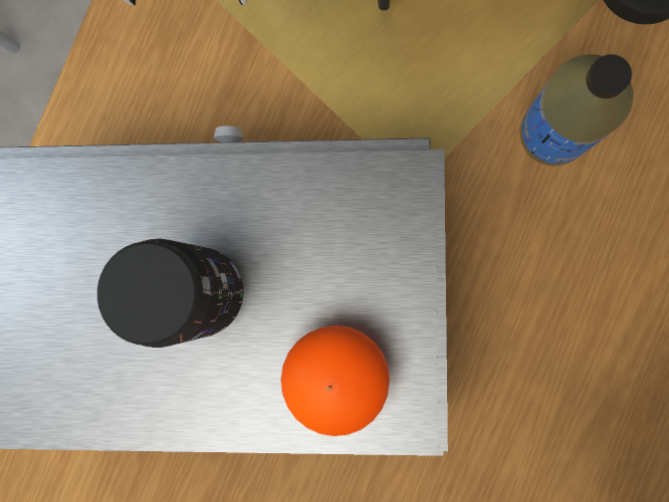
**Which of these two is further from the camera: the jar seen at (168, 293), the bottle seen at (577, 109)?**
bottle

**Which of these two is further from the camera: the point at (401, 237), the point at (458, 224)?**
point at (458, 224)

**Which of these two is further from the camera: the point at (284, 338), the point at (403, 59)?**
point at (403, 59)

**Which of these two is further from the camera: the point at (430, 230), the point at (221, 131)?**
point at (221, 131)

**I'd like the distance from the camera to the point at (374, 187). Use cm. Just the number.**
55.8

